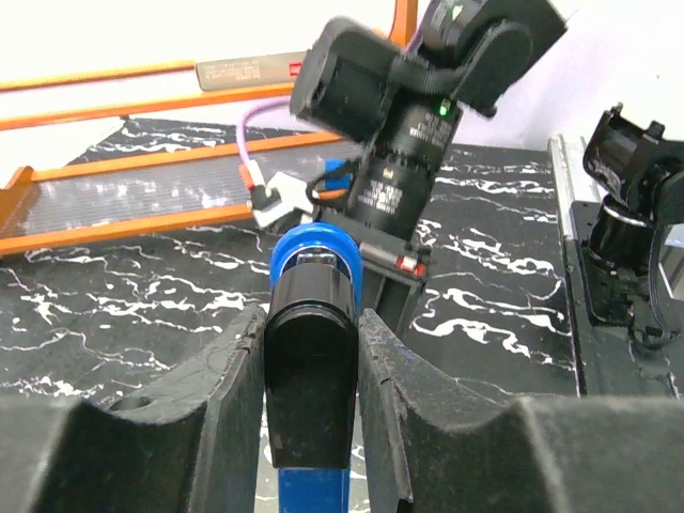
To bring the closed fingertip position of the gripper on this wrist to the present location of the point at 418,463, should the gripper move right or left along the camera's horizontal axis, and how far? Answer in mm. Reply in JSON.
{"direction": "right", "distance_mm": 18}

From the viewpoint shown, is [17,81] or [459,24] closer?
[459,24]

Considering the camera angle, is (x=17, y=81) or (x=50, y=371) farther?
(x=17, y=81)

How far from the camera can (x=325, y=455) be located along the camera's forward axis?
147 millimetres

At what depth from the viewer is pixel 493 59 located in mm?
287

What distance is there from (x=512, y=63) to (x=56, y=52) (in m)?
0.70

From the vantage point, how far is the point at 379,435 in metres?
0.08

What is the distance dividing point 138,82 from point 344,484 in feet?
1.58

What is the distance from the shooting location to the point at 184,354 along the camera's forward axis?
398 mm

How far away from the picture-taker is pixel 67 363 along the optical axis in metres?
0.39

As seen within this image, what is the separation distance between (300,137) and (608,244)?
429mm

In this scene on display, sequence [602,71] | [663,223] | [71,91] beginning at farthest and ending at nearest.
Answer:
[602,71] → [71,91] → [663,223]

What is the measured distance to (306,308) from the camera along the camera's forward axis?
0.13 m

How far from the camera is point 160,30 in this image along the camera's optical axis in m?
0.76

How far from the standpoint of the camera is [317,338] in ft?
0.42

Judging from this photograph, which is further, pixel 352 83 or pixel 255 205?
pixel 255 205

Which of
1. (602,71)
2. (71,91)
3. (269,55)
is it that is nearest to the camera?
(269,55)

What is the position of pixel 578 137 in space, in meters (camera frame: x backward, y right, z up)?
(-0.699, 0.350, 0.176)

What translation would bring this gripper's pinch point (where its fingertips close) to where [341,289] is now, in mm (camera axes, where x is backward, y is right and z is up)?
(11, 9, 9)

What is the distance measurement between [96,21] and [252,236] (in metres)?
0.54

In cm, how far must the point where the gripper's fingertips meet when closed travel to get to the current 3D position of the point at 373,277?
19.1

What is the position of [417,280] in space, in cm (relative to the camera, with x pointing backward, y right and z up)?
(-32.2, 5.2, -1.7)

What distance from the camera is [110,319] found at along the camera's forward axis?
43.3 centimetres

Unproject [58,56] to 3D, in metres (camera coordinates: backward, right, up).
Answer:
(-0.694, -0.441, 0.312)

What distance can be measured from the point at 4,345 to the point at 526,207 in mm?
572

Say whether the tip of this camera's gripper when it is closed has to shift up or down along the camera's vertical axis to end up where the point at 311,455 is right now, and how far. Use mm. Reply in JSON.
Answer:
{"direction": "down", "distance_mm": 45}

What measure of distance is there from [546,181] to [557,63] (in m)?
0.17
